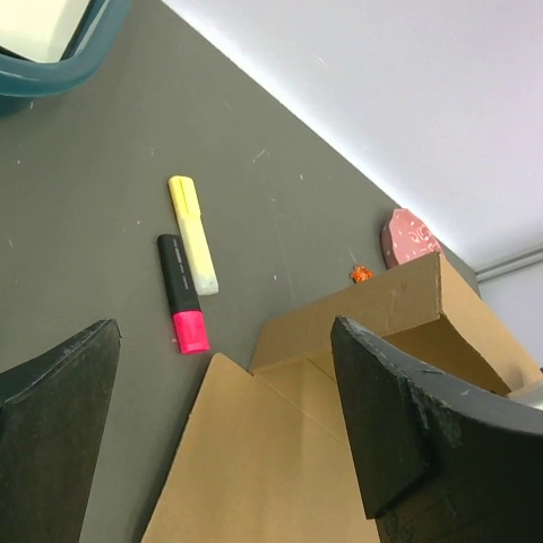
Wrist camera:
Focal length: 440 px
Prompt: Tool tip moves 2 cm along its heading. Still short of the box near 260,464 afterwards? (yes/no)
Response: yes

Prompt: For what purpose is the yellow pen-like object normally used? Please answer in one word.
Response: Highlighting

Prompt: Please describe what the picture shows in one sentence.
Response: The picture shows two dark gripper jaws above a grey surface with an open cardboard box, a yellow highlighter, a black and pink highlighter, a pink object, a small orange object and part of a teal container.

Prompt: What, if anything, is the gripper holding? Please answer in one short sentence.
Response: The gripper is not holding anything between its jaws.

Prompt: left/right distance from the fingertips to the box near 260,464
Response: 3.2 cm to the right

